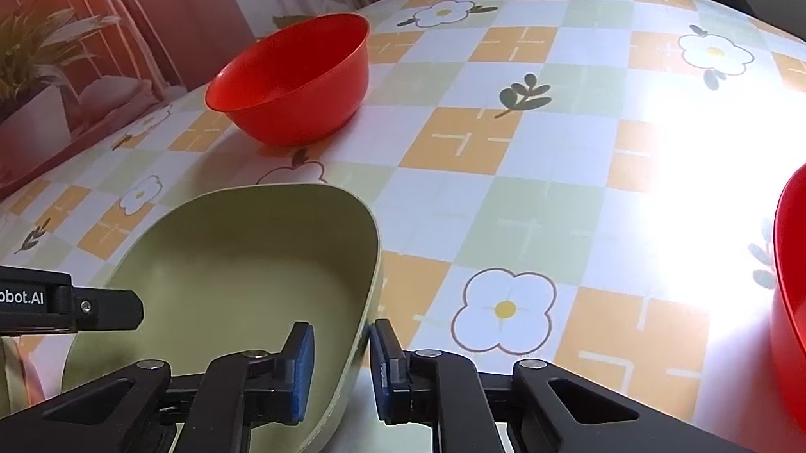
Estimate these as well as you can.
* **the small red bowl @ x=313, y=56 depth from viewpoint:** 34 cm
* **the small red bowl @ x=313, y=56 span across:** 9 cm
* **the green plate @ x=238, y=264 depth estimate:** 21 cm
